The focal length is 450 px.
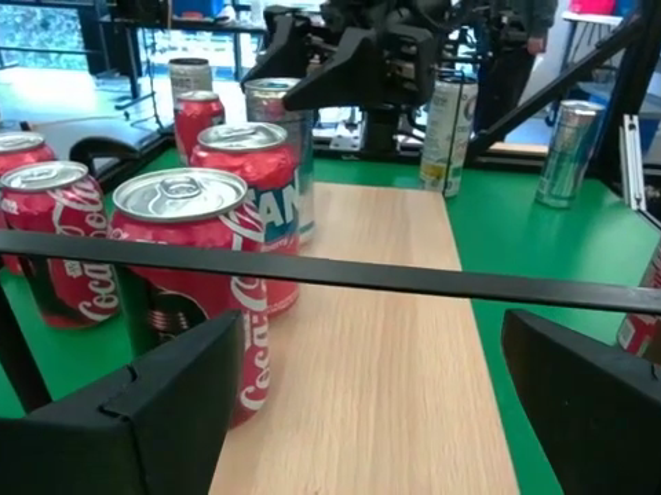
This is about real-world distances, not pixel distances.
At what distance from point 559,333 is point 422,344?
20.5 centimetres

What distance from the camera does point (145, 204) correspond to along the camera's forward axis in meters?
0.177

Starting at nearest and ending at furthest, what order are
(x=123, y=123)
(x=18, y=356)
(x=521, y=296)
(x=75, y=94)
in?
(x=521, y=296) → (x=18, y=356) → (x=123, y=123) → (x=75, y=94)

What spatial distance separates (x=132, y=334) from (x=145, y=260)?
0.289 ft

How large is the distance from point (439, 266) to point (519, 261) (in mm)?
157

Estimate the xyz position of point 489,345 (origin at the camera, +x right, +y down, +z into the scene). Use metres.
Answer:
(0.129, 0.080, 0.359)

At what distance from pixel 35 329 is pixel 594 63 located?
0.790 m

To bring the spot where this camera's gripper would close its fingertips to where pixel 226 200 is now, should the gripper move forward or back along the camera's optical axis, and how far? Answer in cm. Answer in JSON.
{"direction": "forward", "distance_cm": 7.7}

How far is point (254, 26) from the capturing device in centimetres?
331.6

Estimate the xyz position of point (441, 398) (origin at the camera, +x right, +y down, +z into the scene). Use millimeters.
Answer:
(62, 85, 248)

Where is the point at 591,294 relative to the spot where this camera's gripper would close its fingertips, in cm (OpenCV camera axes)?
(5.7, -0.8, 0.4)

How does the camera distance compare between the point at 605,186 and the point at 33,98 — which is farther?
the point at 33,98

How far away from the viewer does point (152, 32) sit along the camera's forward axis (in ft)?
11.866

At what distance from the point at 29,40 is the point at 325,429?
16.314 ft

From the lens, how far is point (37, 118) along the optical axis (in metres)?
3.428

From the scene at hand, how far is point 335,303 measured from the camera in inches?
12.71

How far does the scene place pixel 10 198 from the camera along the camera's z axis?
0.304 metres

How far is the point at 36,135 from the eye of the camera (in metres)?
0.400

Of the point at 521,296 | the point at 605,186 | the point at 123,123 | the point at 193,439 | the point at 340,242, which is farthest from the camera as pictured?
the point at 123,123

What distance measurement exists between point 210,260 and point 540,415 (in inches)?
3.51

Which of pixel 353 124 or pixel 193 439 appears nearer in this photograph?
pixel 193 439

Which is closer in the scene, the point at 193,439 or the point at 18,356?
the point at 193,439

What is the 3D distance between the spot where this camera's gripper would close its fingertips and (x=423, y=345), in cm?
18.9

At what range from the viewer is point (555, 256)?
501 mm

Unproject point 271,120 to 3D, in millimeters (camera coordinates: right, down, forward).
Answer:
(-43, -93, 326)

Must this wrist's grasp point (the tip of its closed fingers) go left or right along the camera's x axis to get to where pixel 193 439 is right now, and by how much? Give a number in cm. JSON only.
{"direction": "left", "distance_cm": 3.5}

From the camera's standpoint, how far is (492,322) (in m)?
0.388
